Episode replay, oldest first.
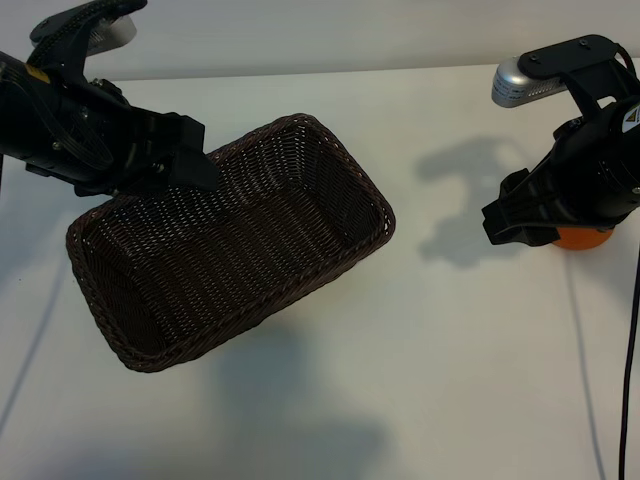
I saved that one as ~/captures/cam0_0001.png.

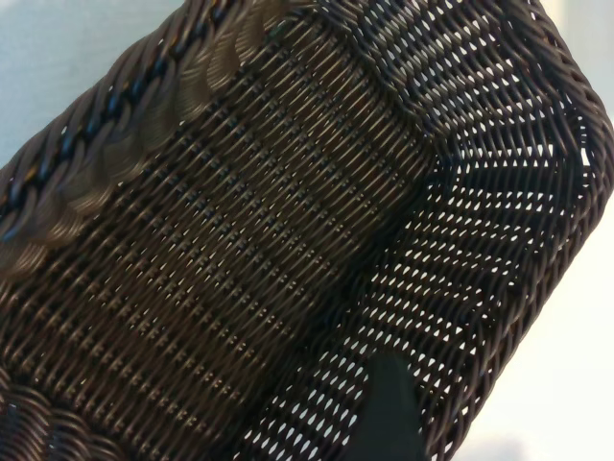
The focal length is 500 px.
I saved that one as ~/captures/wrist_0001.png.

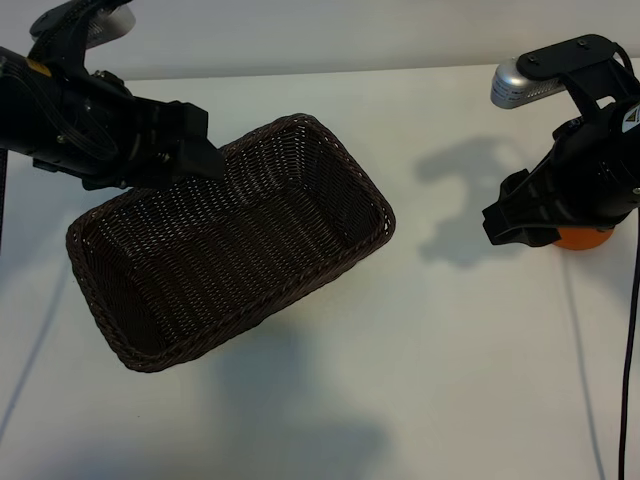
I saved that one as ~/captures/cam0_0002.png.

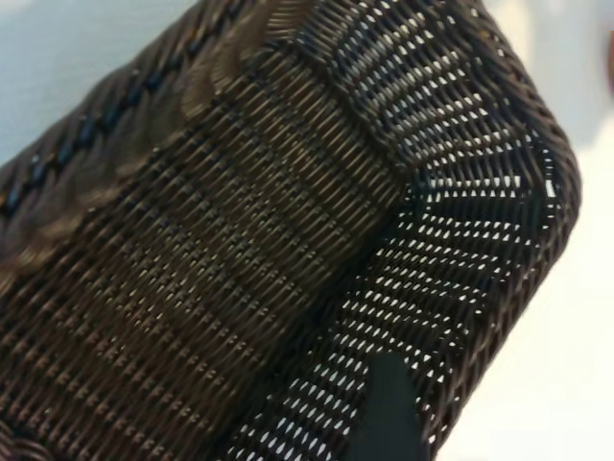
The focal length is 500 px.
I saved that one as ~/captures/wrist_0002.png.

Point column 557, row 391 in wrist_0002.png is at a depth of 0.40 m.
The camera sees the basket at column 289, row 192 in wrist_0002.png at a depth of 0.28 m.
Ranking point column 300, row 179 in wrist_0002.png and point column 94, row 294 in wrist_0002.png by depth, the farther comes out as point column 300, row 179 in wrist_0002.png.
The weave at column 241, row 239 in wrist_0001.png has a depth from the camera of 0.26 m.
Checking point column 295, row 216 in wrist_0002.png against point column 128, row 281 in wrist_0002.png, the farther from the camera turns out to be point column 295, row 216 in wrist_0002.png.
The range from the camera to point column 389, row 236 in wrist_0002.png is 0.30 m.
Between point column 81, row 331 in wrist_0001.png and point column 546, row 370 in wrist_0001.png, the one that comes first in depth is point column 81, row 331 in wrist_0001.png.
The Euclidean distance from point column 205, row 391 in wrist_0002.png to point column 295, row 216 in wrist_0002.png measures 0.10 m.
